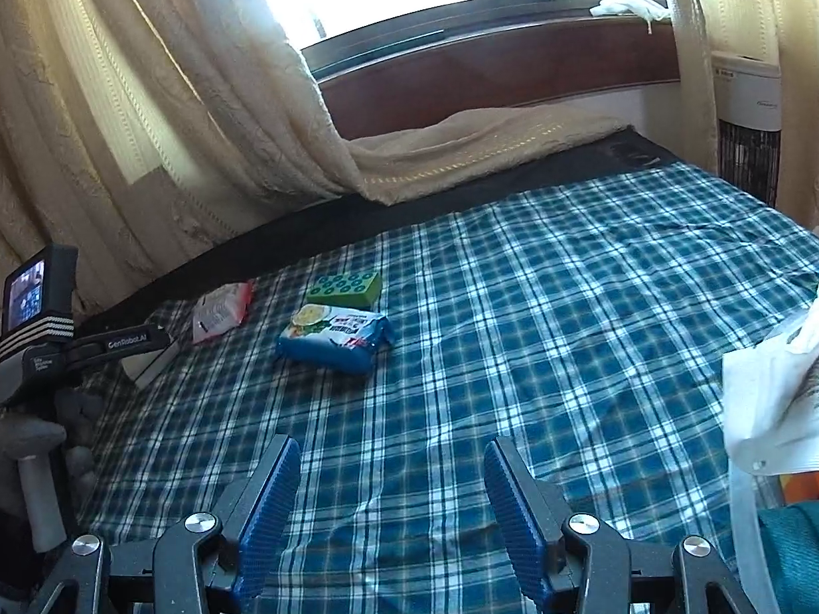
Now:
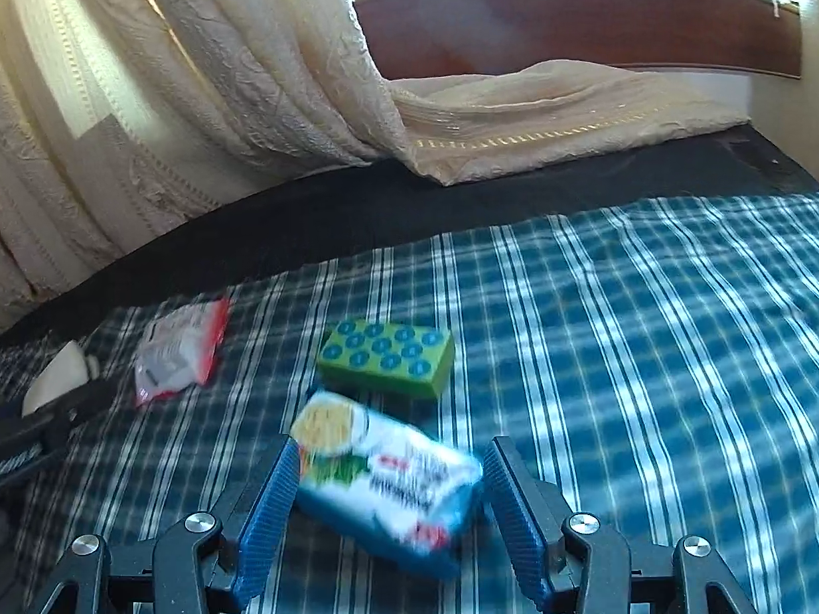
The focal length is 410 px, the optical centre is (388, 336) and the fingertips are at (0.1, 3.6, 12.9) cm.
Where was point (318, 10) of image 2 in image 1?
[300, 100]
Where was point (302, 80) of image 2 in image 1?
[293, 146]
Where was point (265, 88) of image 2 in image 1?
[272, 151]
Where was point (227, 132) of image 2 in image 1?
[247, 180]
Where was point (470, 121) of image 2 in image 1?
[402, 162]
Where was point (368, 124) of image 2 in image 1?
[335, 170]
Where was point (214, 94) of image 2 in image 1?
[239, 155]
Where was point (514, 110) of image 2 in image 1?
[431, 151]
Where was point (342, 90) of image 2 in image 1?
[318, 150]
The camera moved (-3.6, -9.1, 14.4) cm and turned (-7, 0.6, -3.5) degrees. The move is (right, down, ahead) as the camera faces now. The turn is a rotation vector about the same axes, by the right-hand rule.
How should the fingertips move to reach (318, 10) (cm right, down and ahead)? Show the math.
Match in image 1: (300, 100)
Lens distortion: too large to triangulate
Depth by eye ≈ 19.6 cm
Right of the camera ≈ -4.4 cm
Down from the camera ≈ -20.8 cm
From the fingertips = (right, down, depth) − fingertips = (-4.4, -20.8, 19.6) − (0.1, 3.6, 12.9) = (-4.5, -24.4, 6.7) cm
Between the fingers? no
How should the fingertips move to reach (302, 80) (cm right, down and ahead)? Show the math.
Match in image 1: (293, 146)
Lens distortion: too large to triangulate
Depth by eye ≈ 22.2 cm
Right of the camera ≈ -5.6 cm
Down from the camera ≈ -16.5 cm
From the fingertips = (right, down, depth) − fingertips = (-5.6, -16.5, 22.2) − (0.1, 3.6, 12.9) = (-5.7, -20.1, 9.3) cm
Between the fingers? no
